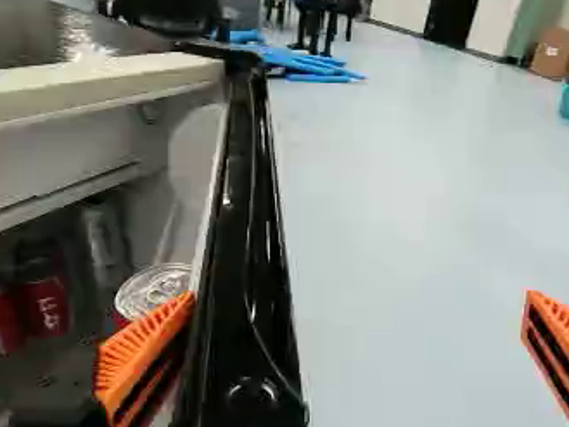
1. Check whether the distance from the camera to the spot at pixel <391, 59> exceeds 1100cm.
No
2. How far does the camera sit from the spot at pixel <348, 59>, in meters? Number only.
4.454
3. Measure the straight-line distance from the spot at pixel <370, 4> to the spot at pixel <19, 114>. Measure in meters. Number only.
8.400
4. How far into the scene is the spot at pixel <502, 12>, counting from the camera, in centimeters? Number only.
555.9
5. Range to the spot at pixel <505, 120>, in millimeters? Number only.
3313
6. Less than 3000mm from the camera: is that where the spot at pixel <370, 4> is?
No
